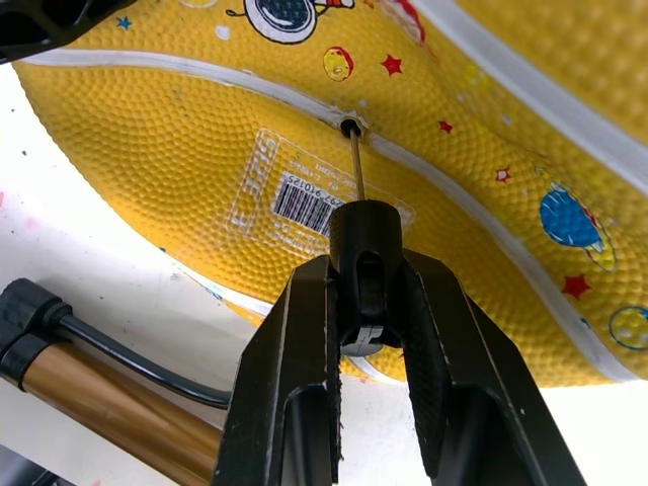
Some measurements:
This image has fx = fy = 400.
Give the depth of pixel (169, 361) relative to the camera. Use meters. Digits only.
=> 0.218
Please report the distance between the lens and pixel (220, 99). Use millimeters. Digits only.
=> 111
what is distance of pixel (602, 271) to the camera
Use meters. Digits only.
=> 0.080
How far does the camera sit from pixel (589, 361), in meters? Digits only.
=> 0.085
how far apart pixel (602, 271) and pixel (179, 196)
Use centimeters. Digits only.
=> 10.6
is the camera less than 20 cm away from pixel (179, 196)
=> Yes
